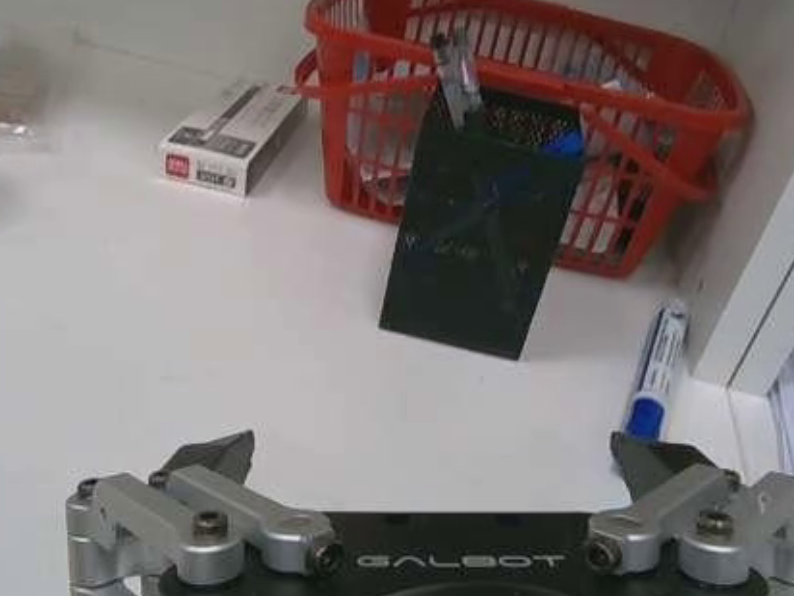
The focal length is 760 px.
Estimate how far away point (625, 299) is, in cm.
43.8
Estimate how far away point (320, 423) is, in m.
0.31
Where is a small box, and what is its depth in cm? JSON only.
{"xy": [232, 137], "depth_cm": 47.5}
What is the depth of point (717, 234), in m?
0.41
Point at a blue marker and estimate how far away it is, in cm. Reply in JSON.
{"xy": [652, 375], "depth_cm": 37.4}
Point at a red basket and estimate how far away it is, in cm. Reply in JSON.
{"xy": [669, 110], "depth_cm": 37.4}
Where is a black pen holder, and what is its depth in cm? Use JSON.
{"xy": [482, 232], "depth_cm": 33.5}
